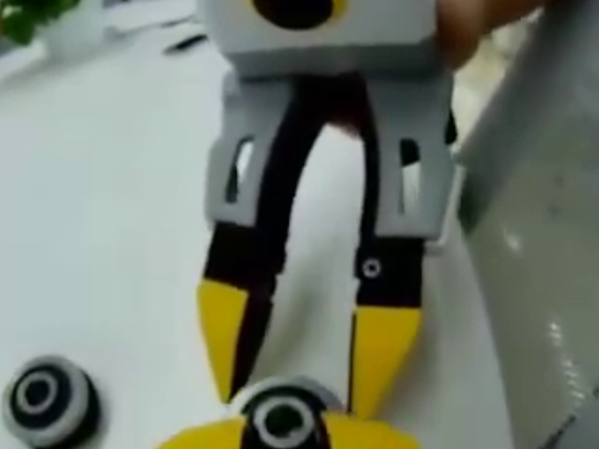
Question: depth of the spot at (32, 356)
Answer in a sentence.
Answer: The distance from the camera to the spot at (32, 356) comes out to 15.3cm.

Question: Under 40cm from the camera, the spot at (265, 125)?
Answer: yes

Question: Roughly how far is the spot at (336, 269) from the spot at (187, 211) in the actual scene? Answer in a sentence.
Answer: The distance from the spot at (336, 269) to the spot at (187, 211) is 10.2cm.

